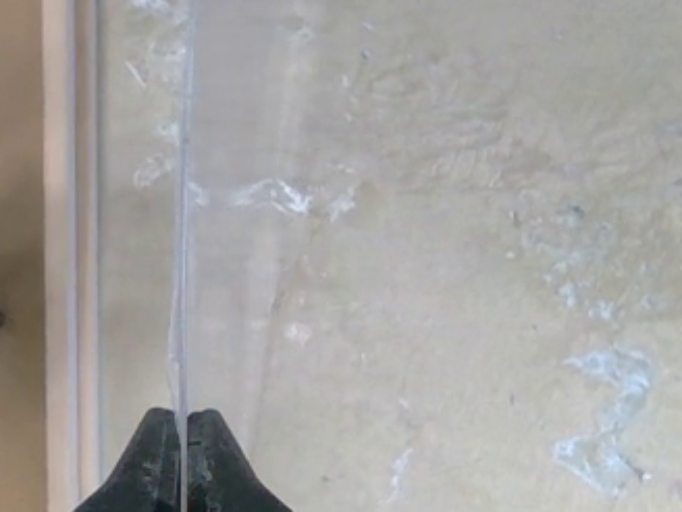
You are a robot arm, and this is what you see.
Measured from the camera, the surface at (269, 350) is 430 millimetres away.
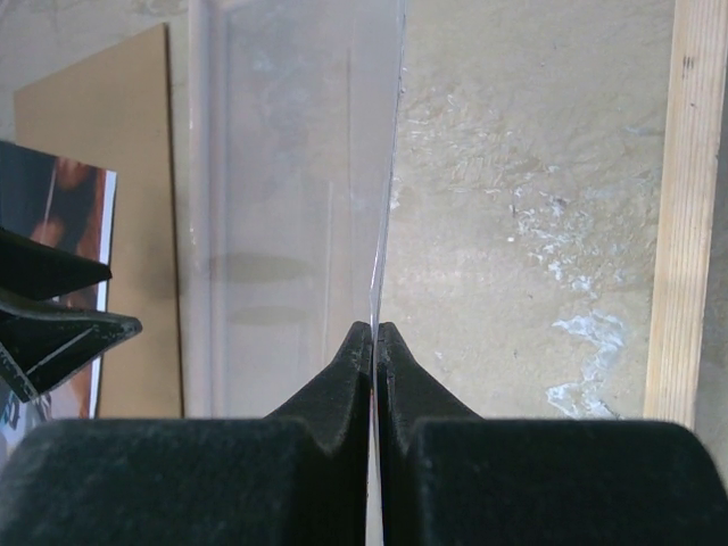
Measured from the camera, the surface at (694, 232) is 206 millimetres away.
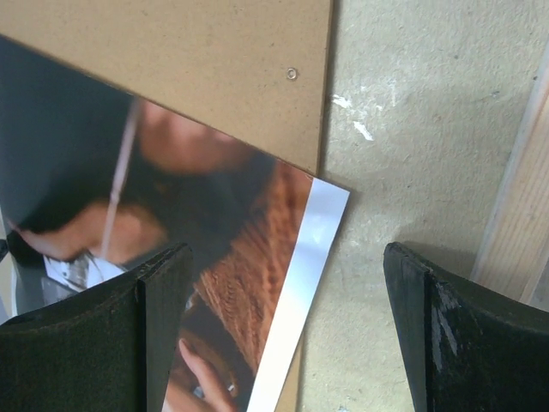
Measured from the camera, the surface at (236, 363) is 226 millimetres away.
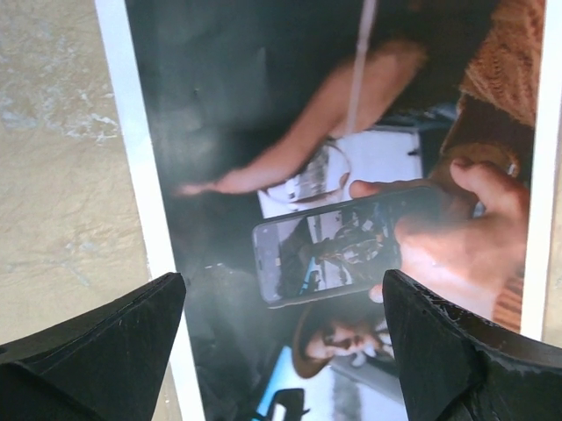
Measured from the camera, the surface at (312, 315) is 288 millimetres away.
